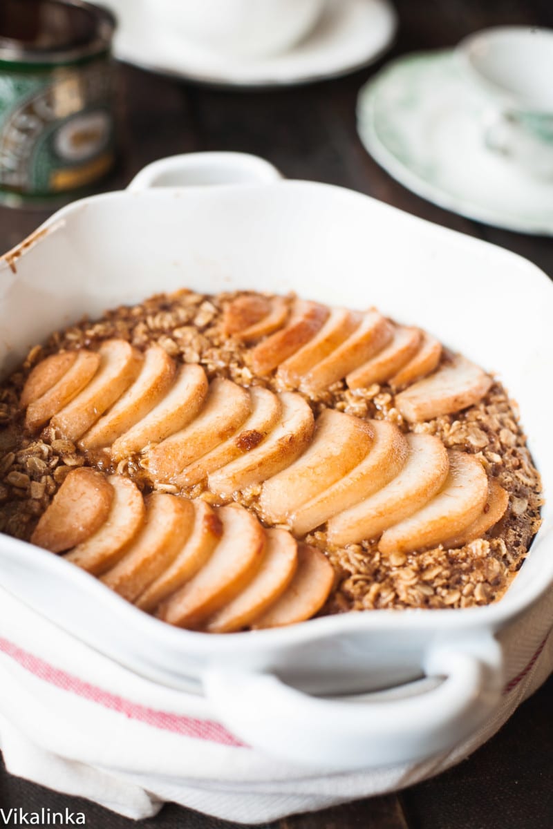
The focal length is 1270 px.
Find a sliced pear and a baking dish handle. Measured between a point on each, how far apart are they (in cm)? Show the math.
Sliced pear: at (395, 494), depth ≈ 53.2 cm
Baking dish handle: at (362, 720), depth ≈ 41.8 cm
Difference in the image plane ≈ 7.1 cm
Depth difference = 53.2 − 41.8 = 11.4 cm
Straight-line distance = √(difference in the image plane² + depth difference²) = √(7.1² + 11.4²) = 13.4 cm
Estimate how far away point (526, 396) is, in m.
0.61
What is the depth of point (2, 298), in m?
0.58
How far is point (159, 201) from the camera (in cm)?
63.0
